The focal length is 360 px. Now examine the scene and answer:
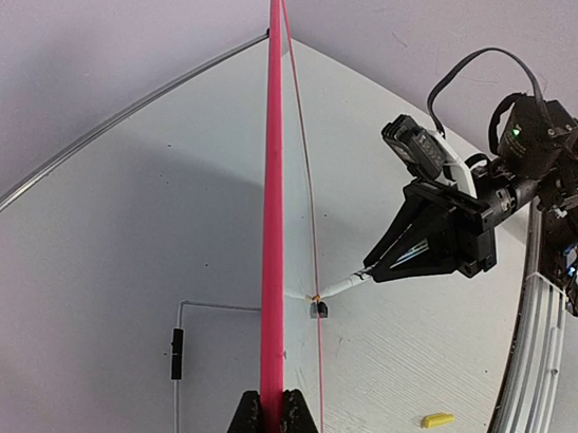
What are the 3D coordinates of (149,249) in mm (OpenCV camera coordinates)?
(-169, 40, 413)

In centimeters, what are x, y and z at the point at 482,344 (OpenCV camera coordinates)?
(27.9, 18.3, 44.4)

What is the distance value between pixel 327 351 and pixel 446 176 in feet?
0.772

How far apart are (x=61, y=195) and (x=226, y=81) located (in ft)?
1.200

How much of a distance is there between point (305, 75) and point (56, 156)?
503mm

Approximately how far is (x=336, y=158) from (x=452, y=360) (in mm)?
357

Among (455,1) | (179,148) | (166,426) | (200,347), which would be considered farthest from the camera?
(455,1)

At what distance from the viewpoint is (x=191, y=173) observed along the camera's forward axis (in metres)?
0.494

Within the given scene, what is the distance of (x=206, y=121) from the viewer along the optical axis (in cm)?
56.1

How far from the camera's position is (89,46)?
41.4 centimetres

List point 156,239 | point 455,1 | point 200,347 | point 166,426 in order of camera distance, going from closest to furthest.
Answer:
point 166,426
point 200,347
point 156,239
point 455,1

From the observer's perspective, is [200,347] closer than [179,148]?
Yes

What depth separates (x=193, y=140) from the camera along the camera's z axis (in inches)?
20.93

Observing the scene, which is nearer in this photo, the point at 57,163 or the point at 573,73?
the point at 57,163

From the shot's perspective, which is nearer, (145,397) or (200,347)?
(145,397)

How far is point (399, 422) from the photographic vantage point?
36.0 centimetres

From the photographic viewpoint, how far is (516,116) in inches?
9.90

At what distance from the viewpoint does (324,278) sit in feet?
1.474

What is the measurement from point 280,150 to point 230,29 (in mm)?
686

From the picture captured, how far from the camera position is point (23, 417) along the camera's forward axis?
262 mm

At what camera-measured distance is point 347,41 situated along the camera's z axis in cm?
78.3

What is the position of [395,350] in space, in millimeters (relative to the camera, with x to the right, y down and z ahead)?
(133, 165, 413)

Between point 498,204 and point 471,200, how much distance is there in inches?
1.77
